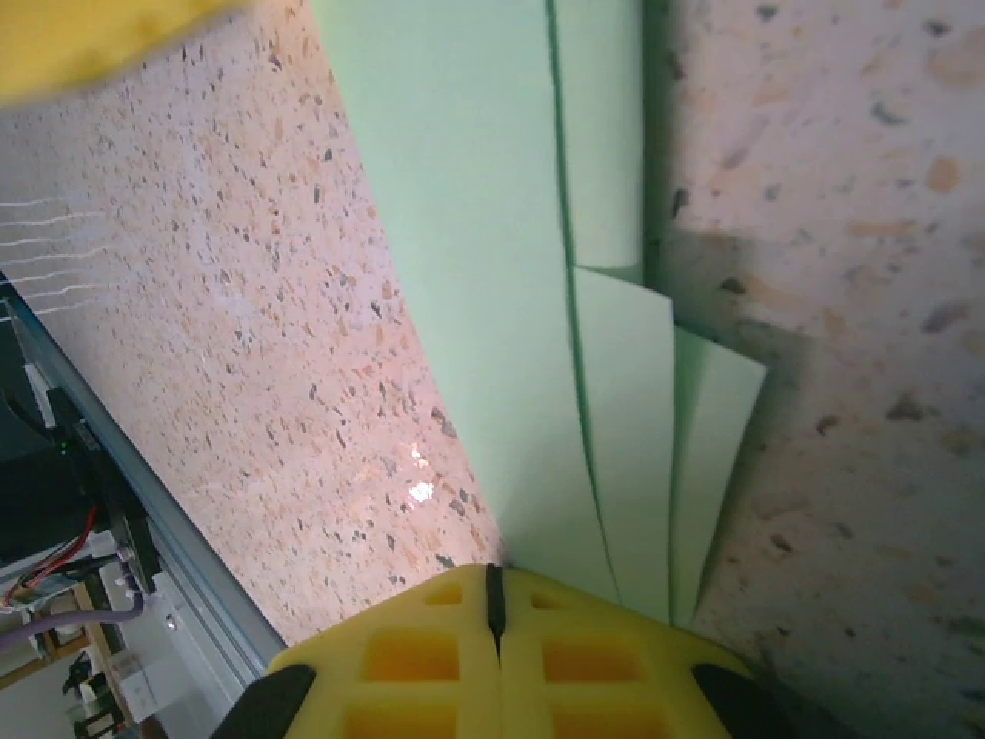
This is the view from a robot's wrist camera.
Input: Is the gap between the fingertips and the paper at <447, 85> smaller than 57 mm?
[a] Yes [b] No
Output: [b]
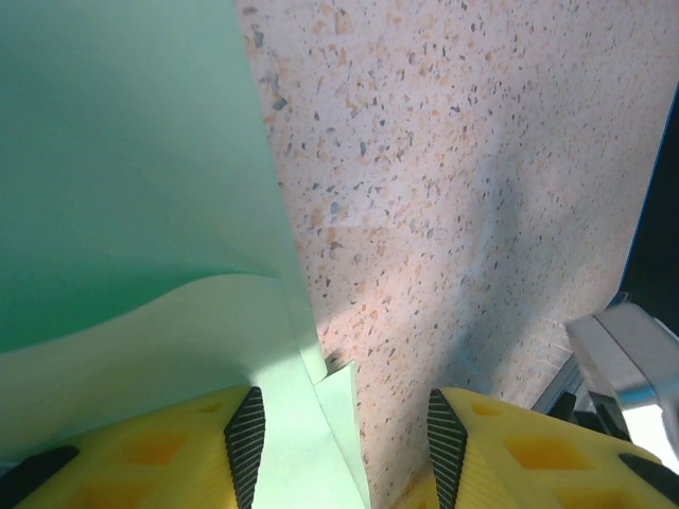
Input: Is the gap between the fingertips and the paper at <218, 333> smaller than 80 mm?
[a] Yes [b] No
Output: [a]
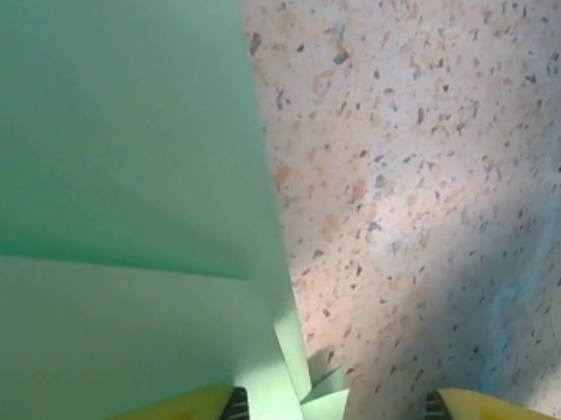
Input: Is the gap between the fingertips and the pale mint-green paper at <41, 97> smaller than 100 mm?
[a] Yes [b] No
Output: [a]
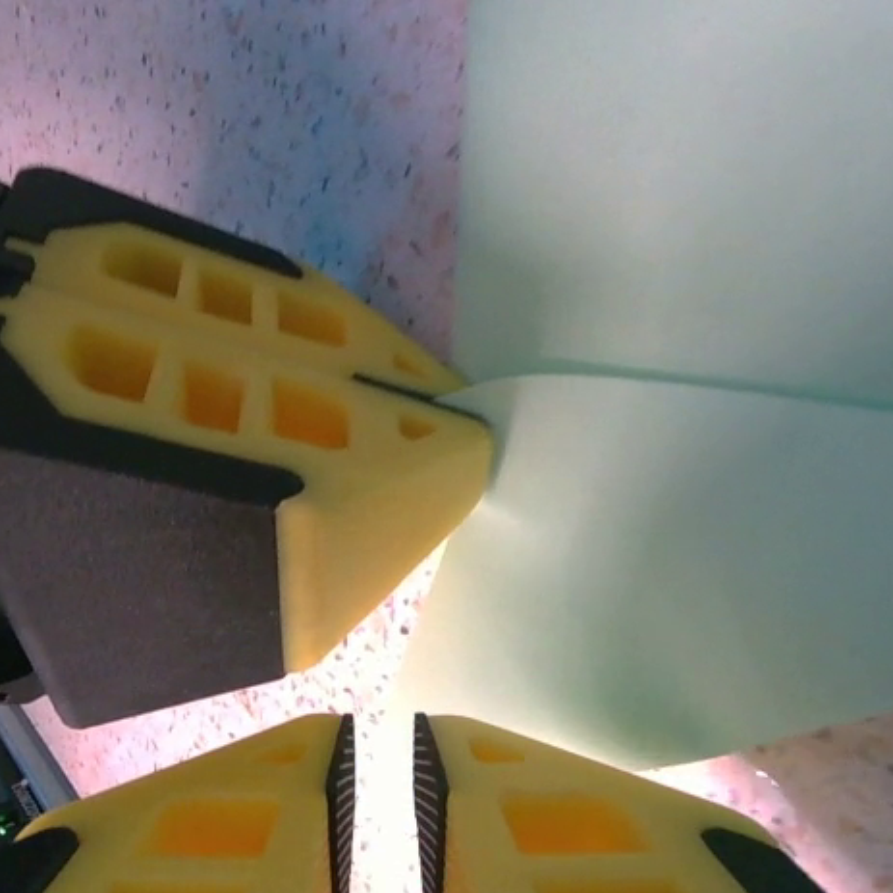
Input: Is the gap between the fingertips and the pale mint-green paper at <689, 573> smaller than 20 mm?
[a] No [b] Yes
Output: [a]
